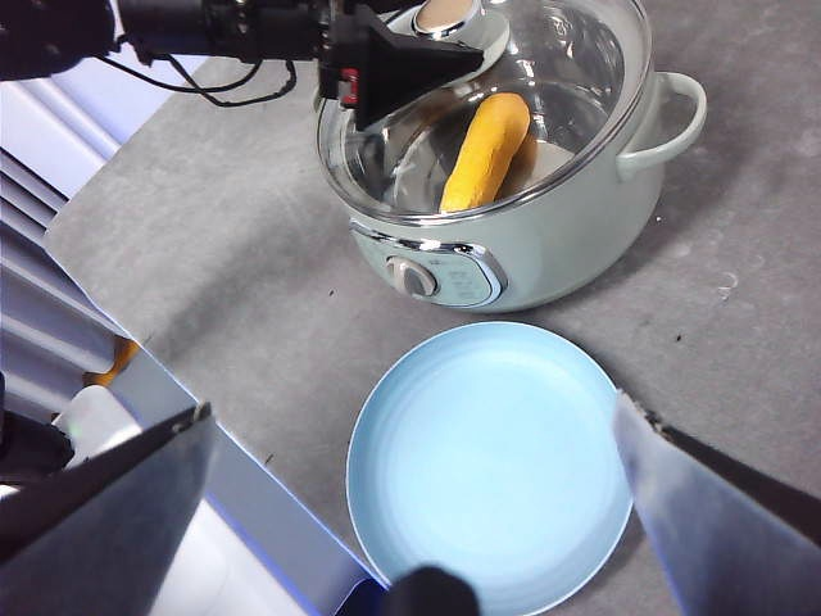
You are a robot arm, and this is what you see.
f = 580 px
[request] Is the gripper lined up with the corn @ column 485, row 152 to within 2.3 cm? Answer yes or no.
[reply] no
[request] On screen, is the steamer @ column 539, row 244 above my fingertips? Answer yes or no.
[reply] yes
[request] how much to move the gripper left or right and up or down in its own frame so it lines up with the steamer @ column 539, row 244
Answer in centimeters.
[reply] right: 7.7 cm, down: 2.5 cm
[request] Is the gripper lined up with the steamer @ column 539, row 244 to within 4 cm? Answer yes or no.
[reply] no
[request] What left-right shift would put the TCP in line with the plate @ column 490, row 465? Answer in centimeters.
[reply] right: 4.9 cm
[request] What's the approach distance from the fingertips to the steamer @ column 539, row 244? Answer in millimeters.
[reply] 245 mm
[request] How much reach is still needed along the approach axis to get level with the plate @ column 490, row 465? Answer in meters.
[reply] 0.221 m
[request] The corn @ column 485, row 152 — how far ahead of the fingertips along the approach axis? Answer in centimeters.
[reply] 33.7 cm
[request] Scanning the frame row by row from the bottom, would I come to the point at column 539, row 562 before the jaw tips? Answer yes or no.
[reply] yes
